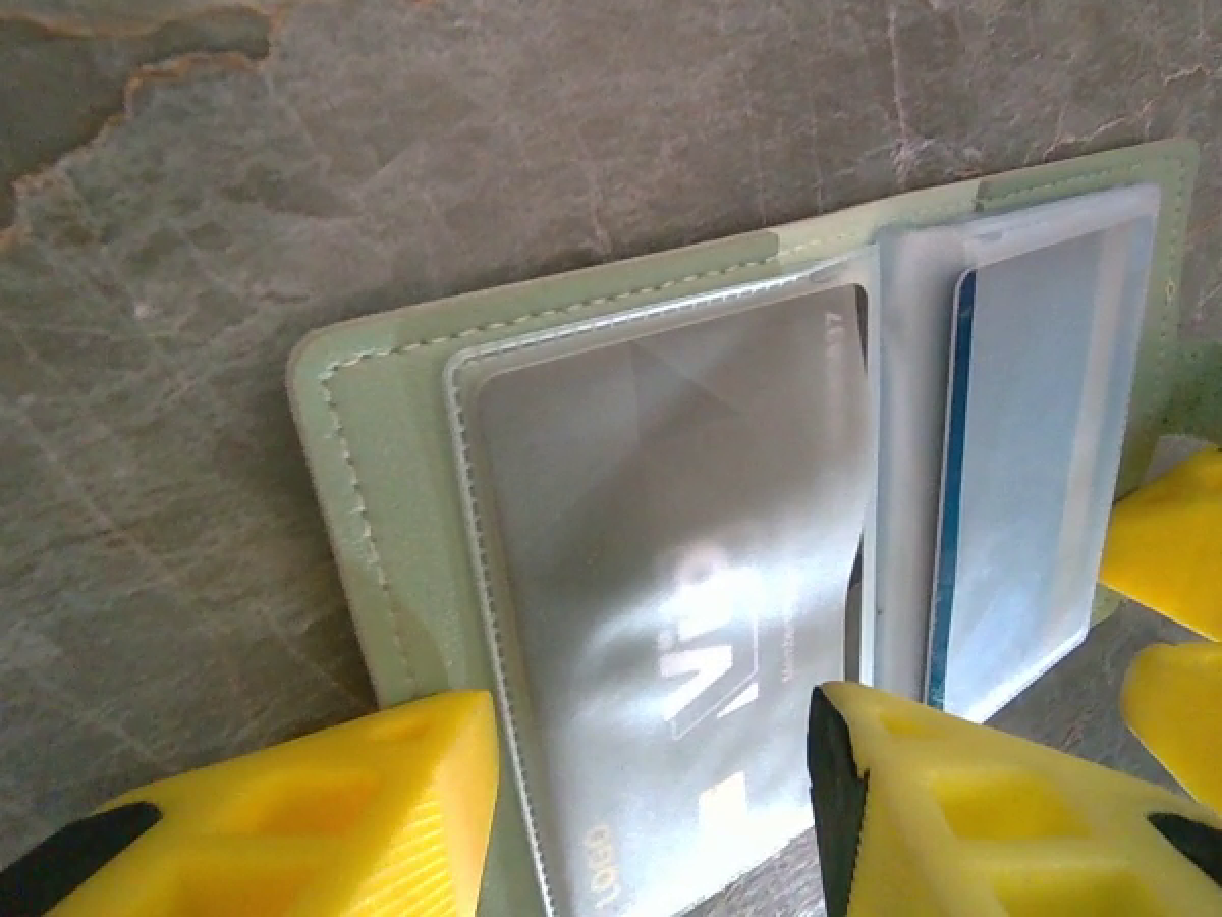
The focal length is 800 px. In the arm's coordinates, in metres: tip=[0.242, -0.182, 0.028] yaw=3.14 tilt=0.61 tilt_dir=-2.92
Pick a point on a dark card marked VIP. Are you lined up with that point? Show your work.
Dark card marked VIP: pixel (673, 614)
Spot straight below the gripper: (613, 688)
Error right in the picture ≈ 0.008 m
Error up in the picture ≈ 0.008 m
Picture right, in the arm's axes = (cos(yaw), sin(yaw)) = (cos(3.14), sin(3.14)) = (-1.000, 0.002)
Picture up, in the arm's axes = (-sin(yaw), cos(yaw)) = (-0.002, -1.000)
Move = error right * picture right + error up * picture up = 0.008 * (-1.000, 0.002) + 0.008 * (-0.002, -1.000) = (-0.008, -0.008) m
Goal = tip + move = (0.242, -0.182) + (-0.008, -0.008) = (0.234, -0.190) m
Distance to move = sqrt((-0.008)^2 + (-0.008)^2) = 0.011 m
Lined up (within 0.02 m)? 0.011 < 0.02, so yes
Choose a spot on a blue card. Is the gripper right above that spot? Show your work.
Blue card: pixel (1029, 492)
Spot straight below the gripper: (613, 688)
Error right in the picture ≈ 0.086 m
Error up in the picture ≈ 0.005 m
Picture right, in the arm's axes = (cos(yaw), sin(yaw)) = (cos(3.14), sin(3.14)) = (-1.000, 0.002)
Picture up, in the arm's axes = (-sin(yaw), cos(yaw)) = (-0.002, -1.000)
Move = error right * picture right + error up * picture up = 0.086 * (-1.000, 0.002) + 0.005 * (-0.002, -1.000) = (-0.086, -0.005) m
Goal = tip + move = (0.242, -0.182) + (-0.086, -0.005) = (0.156, -0.187) m
Distance to move = sqrt((-0.086)^2 + (-0.005)^2) = 0.086 m
Lined up (within 0.02 m)? 0.086 >= 0.02, so no
